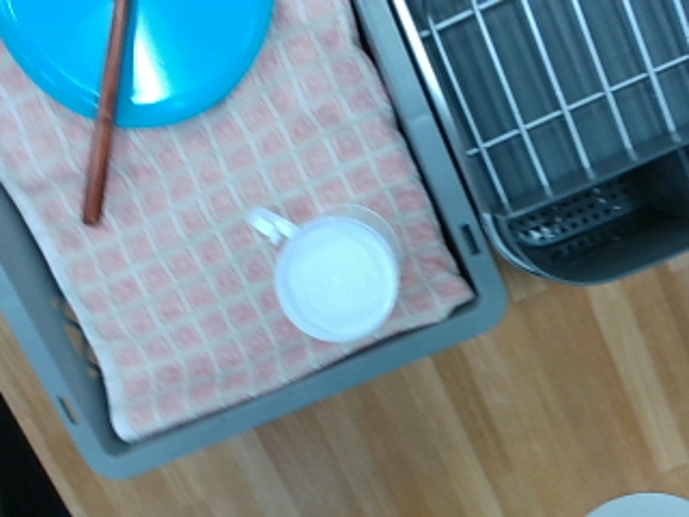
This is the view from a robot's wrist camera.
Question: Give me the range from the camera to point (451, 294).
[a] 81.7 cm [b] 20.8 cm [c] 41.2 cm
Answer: c

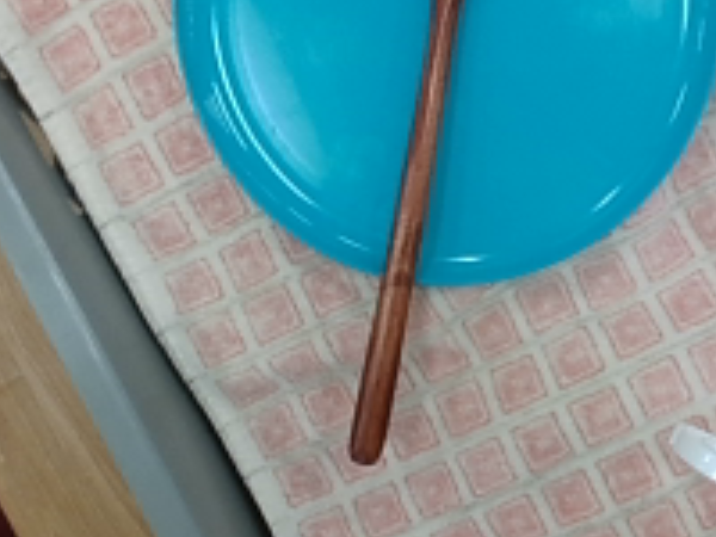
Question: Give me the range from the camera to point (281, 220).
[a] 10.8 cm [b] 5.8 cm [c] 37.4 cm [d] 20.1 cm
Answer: c

